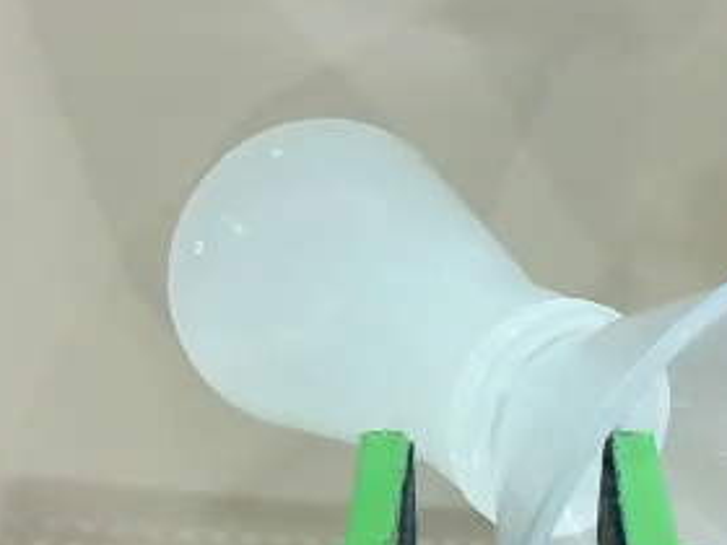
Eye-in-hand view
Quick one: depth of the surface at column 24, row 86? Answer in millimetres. 285 mm
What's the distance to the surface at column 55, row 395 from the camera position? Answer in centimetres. 30.6 cm
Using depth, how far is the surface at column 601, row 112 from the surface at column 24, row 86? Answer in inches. 8.5 in
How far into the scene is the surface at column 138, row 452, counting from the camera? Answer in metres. 0.320 m
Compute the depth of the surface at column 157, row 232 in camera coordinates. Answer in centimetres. 30.9 cm
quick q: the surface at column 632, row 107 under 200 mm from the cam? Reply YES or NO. NO
